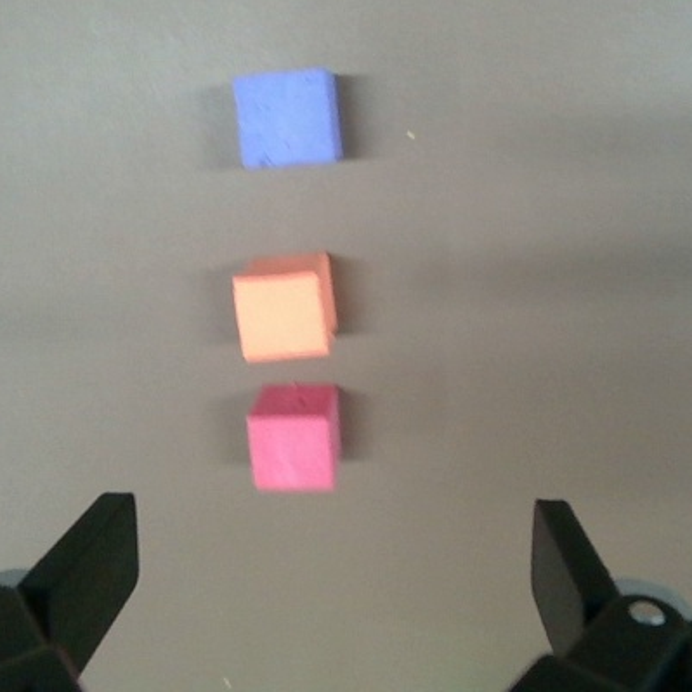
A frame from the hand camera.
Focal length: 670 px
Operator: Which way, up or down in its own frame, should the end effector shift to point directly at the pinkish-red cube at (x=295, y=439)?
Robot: Down.
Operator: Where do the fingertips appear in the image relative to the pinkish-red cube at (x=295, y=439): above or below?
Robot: Below.
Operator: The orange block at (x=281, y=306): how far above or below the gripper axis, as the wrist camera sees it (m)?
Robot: 0.020 m up.
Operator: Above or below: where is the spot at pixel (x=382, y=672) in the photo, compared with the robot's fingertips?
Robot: Below.
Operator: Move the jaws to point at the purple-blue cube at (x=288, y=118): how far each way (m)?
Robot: 0.048 m left; 0.144 m up.
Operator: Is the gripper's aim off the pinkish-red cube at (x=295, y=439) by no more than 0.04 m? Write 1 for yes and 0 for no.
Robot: 0
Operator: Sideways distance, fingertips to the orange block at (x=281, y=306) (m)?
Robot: 0.057 m left.
